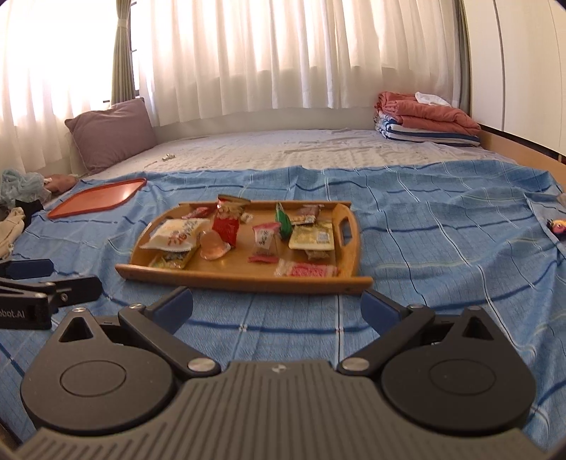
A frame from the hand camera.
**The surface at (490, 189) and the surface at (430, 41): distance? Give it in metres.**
The distance is about 1.357 m.

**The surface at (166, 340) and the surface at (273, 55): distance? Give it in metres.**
The distance is about 1.709 m.

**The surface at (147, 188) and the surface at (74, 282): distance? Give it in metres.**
The distance is about 0.710 m.

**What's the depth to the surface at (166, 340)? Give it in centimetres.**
About 6.5 cm from the camera.

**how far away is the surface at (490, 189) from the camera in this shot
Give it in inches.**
Somewhere near 20.6 in.

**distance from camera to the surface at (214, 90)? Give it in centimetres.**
It's 154.9 cm away.

